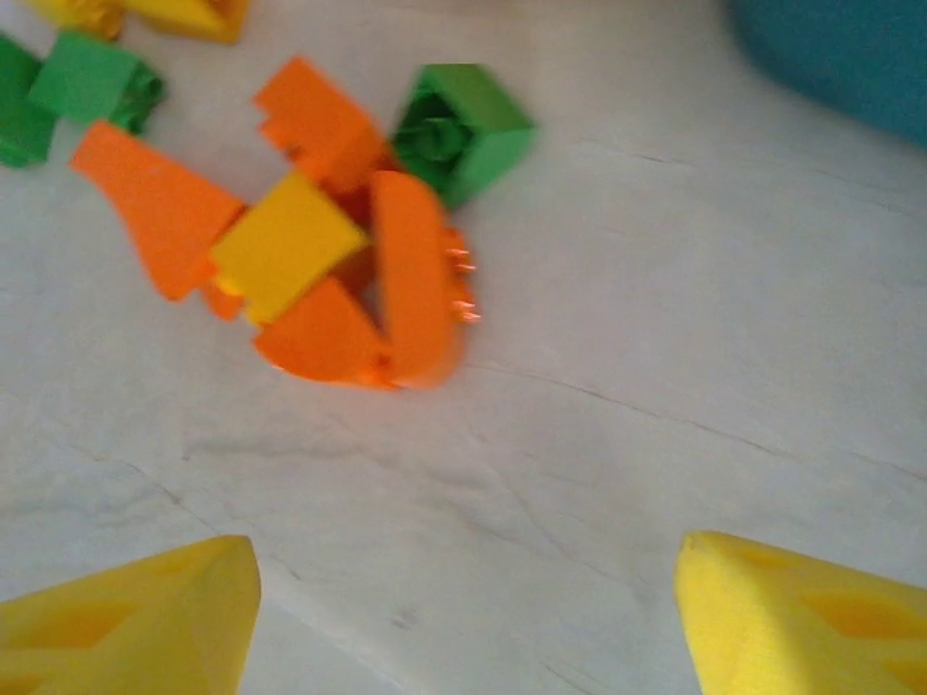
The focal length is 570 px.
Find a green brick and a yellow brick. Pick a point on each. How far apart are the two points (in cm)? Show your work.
Green brick: at (465, 131), depth ≈ 17.6 cm
Yellow brick: at (294, 235), depth ≈ 16.9 cm
Gap in the image plane ≈ 6.1 cm
Depth gap = 17.6 - 16.9 = 0.7 cm
Straight-line distance = √(gap in the image plane² + depth gap²) = √(6.1² + 0.7²) = 6.1 cm
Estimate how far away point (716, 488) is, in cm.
16.9
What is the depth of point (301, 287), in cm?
16.6
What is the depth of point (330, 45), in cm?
21.4
